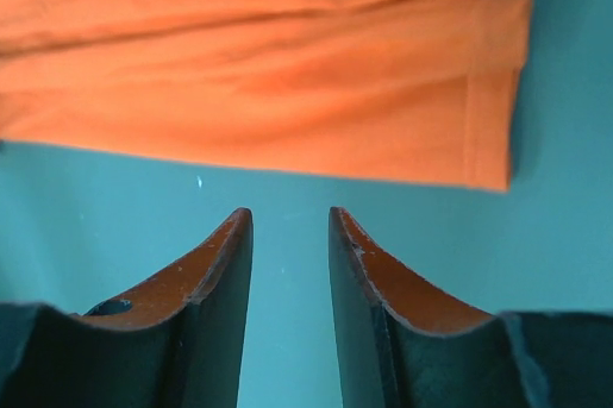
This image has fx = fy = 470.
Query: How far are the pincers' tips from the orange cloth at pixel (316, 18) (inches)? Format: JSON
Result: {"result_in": 3.9}
